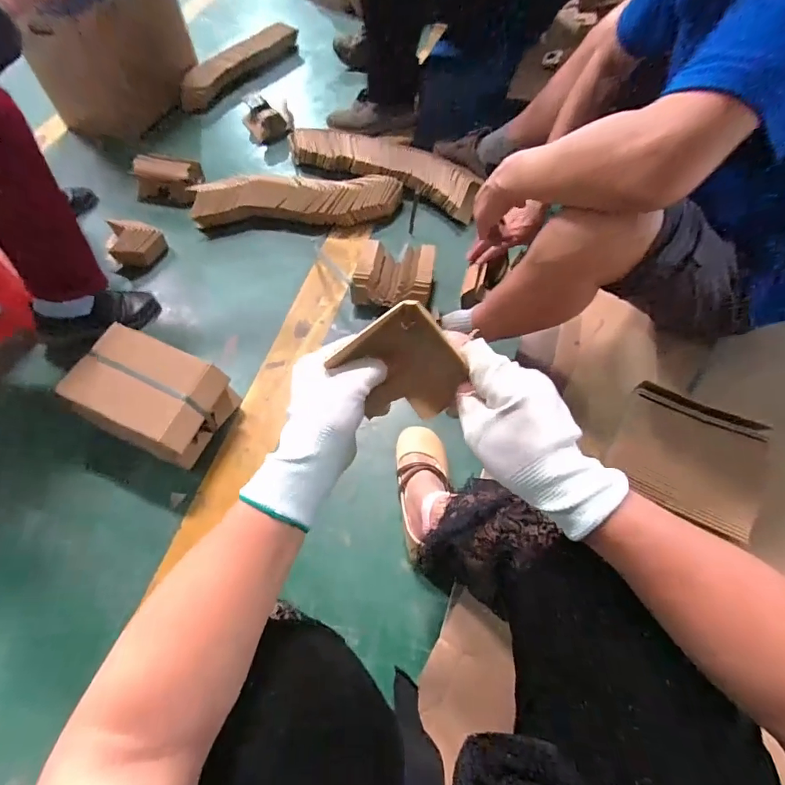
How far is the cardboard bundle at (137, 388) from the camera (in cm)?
80.5
